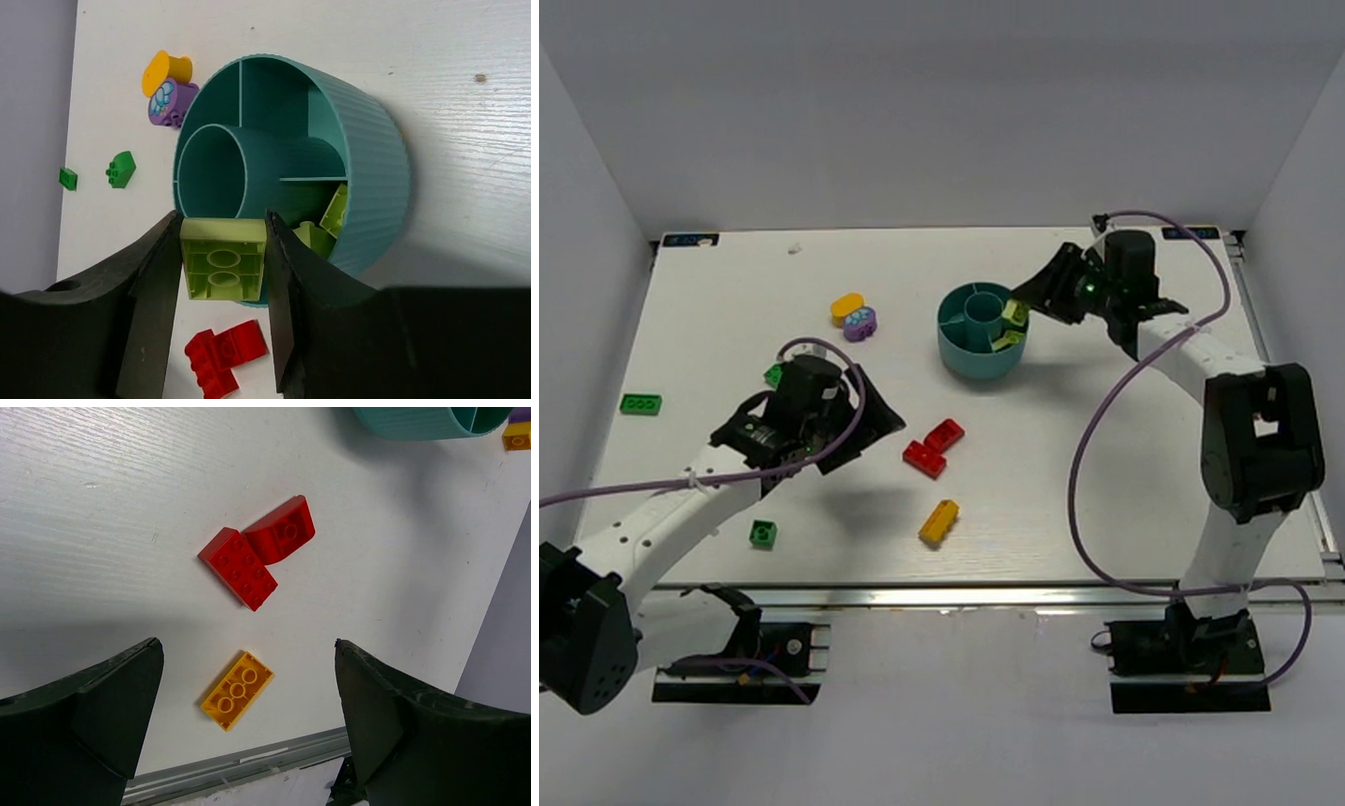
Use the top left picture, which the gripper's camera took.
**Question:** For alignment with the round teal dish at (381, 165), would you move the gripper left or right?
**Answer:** Right

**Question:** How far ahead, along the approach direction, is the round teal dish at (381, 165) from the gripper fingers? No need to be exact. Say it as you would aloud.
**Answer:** Forty-four millimetres

